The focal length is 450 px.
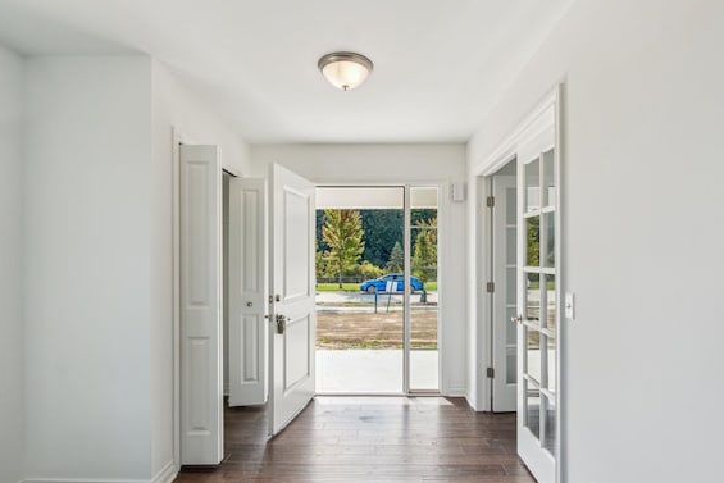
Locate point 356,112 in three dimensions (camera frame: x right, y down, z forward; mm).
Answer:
(-38, -1007, 3482)

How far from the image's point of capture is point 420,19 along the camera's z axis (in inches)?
82.6

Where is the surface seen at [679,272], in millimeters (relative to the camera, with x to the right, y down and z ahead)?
(902, 87, 1240)

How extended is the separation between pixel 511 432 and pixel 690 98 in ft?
9.54

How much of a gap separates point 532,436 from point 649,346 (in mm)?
1597

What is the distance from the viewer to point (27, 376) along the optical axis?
2.53m

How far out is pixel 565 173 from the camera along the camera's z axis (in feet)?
6.67

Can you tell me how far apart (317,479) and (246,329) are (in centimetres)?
173

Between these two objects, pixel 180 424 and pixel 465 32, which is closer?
pixel 465 32

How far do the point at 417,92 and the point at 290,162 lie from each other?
6.13 ft

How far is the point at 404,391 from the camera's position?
4403mm

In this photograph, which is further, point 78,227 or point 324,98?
point 324,98

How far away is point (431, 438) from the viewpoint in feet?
10.8

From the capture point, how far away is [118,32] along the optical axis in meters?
2.27

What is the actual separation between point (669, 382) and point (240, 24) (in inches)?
88.9

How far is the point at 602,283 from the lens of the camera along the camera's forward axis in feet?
5.56

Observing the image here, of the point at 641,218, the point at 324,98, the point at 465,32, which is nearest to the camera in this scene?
the point at 641,218

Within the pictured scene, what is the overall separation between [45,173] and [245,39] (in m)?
1.36

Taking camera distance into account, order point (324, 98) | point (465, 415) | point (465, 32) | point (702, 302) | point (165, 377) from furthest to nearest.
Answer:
1. point (465, 415)
2. point (324, 98)
3. point (165, 377)
4. point (465, 32)
5. point (702, 302)

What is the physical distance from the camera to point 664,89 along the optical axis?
1306mm

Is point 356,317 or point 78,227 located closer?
point 78,227

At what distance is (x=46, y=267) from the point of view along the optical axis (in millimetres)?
2539

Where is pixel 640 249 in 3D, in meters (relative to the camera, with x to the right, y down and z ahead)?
(0.91, 0.03, 1.44)
